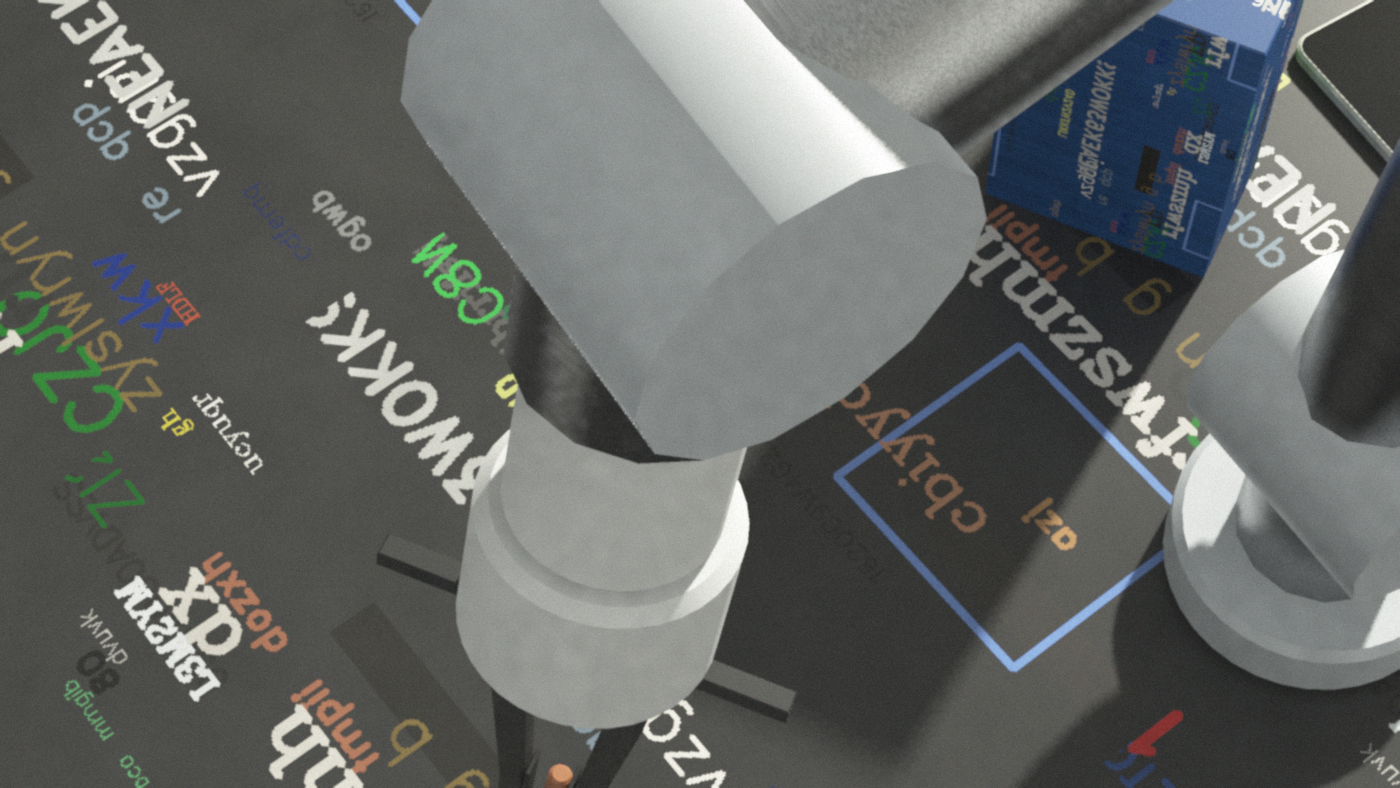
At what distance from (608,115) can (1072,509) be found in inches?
24.90

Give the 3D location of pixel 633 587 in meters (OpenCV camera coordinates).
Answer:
(-0.018, 0.051, 0.705)

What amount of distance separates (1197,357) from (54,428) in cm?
51.6

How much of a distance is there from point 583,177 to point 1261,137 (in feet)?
2.32

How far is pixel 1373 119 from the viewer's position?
49.71 inches

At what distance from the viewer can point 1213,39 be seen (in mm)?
1088

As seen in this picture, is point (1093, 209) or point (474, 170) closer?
point (474, 170)

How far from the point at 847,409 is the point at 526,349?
562 millimetres

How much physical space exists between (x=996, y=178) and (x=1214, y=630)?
0.801ft

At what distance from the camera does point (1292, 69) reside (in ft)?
4.22

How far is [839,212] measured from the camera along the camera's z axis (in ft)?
1.86

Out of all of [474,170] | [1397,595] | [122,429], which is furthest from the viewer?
[122,429]

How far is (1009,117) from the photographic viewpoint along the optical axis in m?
0.62

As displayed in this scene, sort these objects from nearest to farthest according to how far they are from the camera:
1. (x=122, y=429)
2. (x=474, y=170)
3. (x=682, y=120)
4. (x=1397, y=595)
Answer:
(x=682, y=120) < (x=474, y=170) < (x=1397, y=595) < (x=122, y=429)

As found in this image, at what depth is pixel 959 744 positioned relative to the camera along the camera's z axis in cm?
112.0

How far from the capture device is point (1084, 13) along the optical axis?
595 millimetres

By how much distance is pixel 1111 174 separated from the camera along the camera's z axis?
3.926 ft

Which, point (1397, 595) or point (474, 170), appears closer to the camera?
point (474, 170)

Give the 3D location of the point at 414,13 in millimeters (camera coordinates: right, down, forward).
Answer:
(-140, -187, 1312)

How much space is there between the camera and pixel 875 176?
0.56 m

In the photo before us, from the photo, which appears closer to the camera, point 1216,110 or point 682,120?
point 682,120

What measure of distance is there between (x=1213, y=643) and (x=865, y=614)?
0.15 metres

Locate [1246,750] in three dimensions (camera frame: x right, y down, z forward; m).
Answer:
(0.228, 0.149, 1.117)
